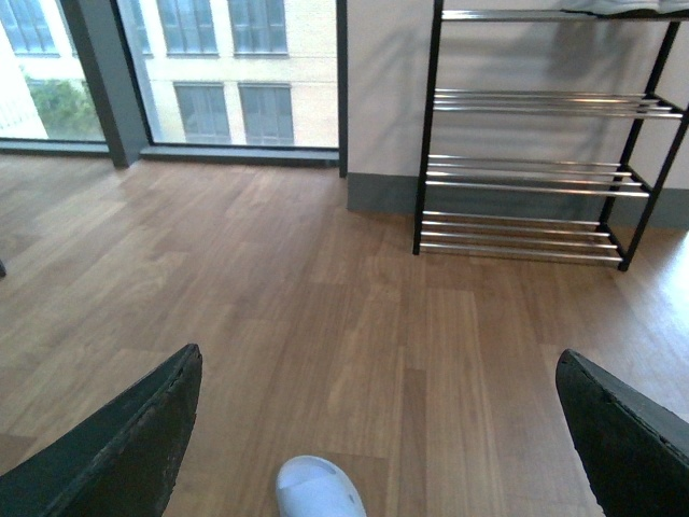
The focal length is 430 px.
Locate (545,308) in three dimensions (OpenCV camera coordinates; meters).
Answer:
(0.425, 0.095, 0.905)

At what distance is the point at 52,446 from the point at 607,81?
1248mm

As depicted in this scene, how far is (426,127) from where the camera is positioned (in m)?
0.938

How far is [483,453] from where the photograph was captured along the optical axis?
632 millimetres

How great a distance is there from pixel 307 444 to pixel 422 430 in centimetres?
18.0

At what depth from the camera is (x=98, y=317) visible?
89.7 centimetres

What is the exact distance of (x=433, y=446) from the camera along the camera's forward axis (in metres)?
0.644

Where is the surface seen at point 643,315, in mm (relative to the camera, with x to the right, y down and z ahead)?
(620, 107, 882)

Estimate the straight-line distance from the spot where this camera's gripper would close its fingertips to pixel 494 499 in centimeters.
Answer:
59.5

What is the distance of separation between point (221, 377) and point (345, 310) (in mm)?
284

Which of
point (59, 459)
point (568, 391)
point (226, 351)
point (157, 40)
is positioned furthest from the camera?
point (157, 40)

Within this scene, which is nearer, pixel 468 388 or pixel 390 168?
pixel 468 388

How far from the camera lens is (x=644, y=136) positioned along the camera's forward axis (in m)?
1.111

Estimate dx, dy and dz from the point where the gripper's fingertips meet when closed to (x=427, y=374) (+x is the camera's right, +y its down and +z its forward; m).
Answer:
(0.139, 0.173, 0.656)

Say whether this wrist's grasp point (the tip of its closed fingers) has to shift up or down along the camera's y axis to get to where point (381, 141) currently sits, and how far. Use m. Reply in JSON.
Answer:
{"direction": "up", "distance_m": 0.358}

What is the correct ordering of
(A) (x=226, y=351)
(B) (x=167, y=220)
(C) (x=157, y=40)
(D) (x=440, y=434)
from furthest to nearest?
(C) (x=157, y=40) → (B) (x=167, y=220) → (A) (x=226, y=351) → (D) (x=440, y=434)

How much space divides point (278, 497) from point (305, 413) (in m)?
0.143

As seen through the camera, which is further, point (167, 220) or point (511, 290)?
point (167, 220)

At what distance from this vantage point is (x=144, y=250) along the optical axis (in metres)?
1.128

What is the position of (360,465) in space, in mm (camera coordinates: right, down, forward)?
(22, 293, 619)

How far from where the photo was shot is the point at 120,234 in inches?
47.43

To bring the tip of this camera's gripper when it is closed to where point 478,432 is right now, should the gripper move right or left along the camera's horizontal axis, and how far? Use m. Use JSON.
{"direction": "right", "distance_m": 0.200}

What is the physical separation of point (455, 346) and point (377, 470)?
294mm

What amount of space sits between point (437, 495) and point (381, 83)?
3.085 feet

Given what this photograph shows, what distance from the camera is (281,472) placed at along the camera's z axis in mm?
590

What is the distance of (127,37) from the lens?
5.392 feet

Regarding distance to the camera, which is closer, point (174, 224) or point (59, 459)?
point (59, 459)
